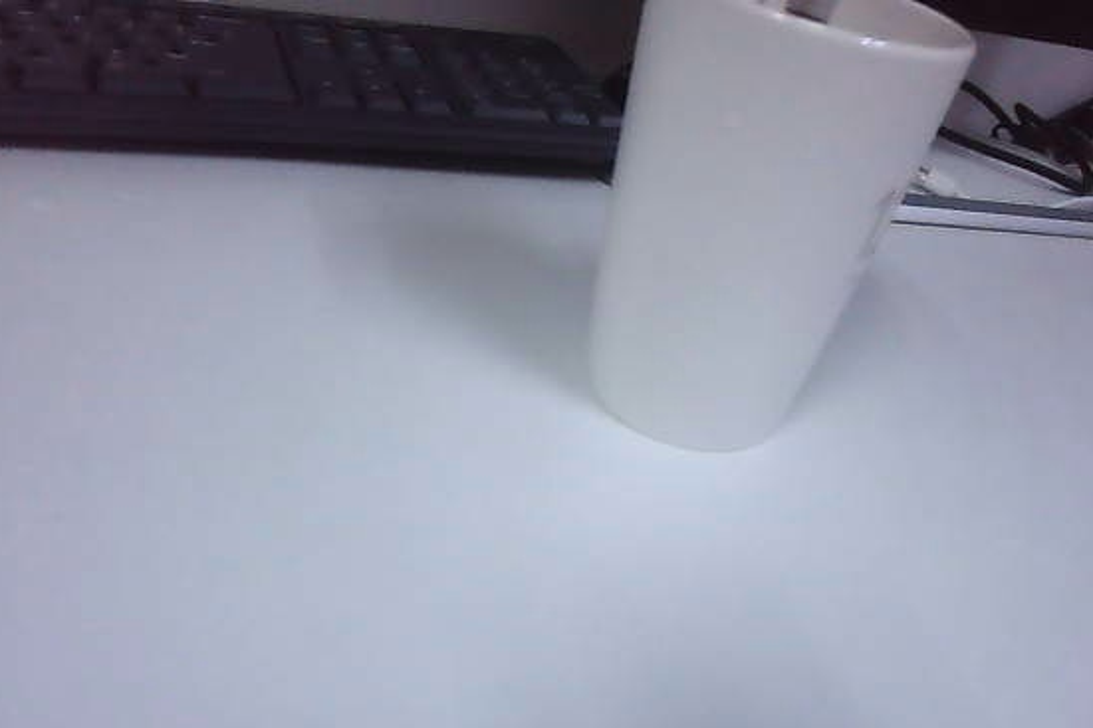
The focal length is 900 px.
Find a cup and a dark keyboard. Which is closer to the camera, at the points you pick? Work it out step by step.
Cup: at (760, 217), depth ≈ 22.0 cm
Dark keyboard: at (252, 78), depth ≈ 35.6 cm
Comparison: 22.0 < 35.6
Closer to the camera: cup
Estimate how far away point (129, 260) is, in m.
0.28
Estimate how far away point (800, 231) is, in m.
0.22
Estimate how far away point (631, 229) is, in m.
0.24
